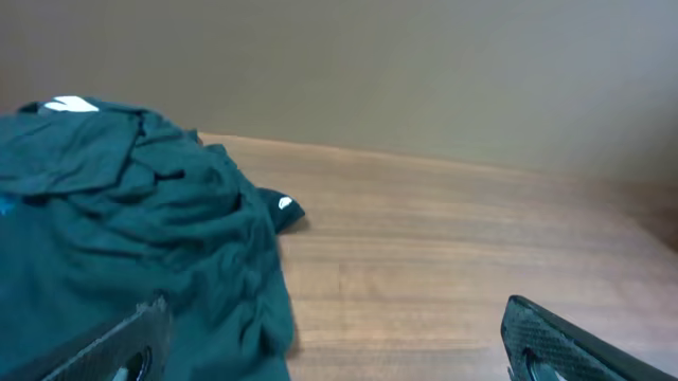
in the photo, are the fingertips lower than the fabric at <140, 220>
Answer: yes
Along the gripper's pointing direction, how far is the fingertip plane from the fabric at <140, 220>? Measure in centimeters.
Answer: 18.8
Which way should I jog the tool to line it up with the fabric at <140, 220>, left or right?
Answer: left
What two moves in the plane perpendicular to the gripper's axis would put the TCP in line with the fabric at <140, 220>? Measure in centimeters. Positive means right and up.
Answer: (-17.5, -8.3)
